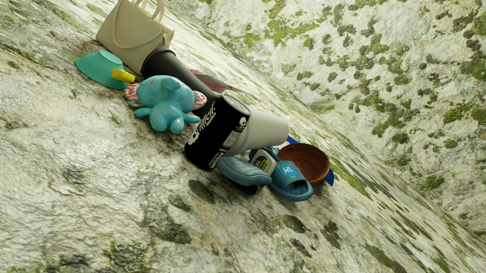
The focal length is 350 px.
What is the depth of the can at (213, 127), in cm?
70.5
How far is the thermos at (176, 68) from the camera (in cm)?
89.8
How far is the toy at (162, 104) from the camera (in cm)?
75.0
